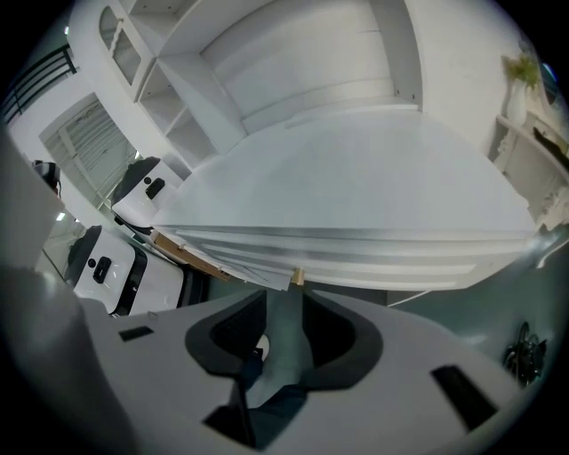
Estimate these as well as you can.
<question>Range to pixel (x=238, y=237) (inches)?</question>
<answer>It's 6.9 inches away.</answer>
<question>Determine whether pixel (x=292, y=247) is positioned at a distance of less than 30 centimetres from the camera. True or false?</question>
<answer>true</answer>
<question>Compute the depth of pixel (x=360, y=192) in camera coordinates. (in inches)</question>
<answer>4.6 inches, roughly.</answer>
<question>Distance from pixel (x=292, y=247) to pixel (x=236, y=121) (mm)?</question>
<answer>Best guess: 703 millimetres.</answer>
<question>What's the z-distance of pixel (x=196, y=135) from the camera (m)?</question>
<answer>It's roughly 0.598 metres from the lens.</answer>
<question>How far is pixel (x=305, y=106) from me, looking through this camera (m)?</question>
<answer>It's roughly 0.434 metres from the lens.</answer>
